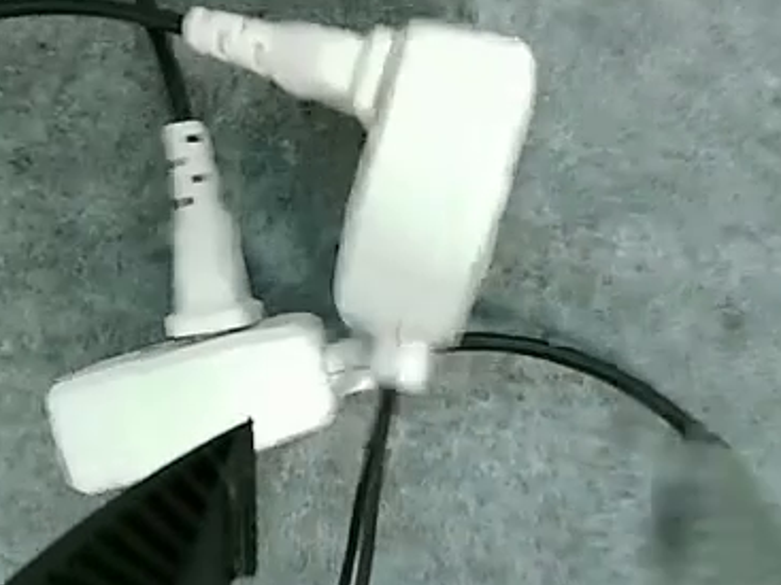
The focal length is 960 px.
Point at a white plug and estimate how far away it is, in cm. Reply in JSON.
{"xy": [213, 303], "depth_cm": 16.5}
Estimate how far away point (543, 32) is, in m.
0.168
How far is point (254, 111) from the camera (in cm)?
18.0
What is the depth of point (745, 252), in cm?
16.5
